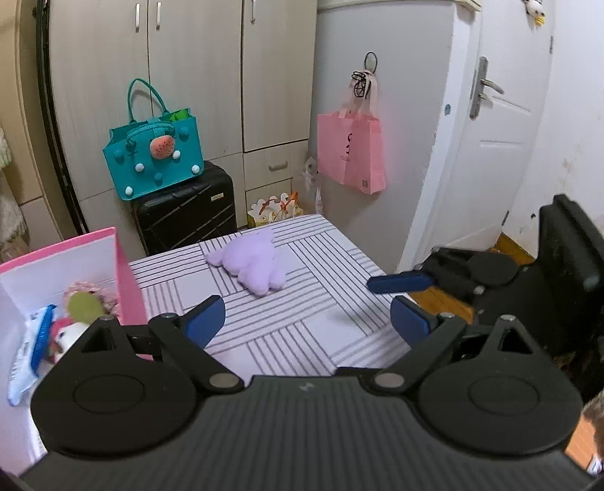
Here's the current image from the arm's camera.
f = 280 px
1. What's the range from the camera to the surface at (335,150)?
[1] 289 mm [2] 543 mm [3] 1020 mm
3
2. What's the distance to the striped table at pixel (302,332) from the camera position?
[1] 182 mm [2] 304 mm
2
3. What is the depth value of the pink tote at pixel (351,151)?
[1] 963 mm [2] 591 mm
1
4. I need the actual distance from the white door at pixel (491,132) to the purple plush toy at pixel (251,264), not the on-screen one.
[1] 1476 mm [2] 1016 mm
2
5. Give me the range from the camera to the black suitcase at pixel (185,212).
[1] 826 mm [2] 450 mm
1
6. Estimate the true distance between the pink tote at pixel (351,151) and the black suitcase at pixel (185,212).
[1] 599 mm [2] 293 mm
1
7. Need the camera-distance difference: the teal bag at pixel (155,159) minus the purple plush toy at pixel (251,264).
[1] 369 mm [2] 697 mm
1
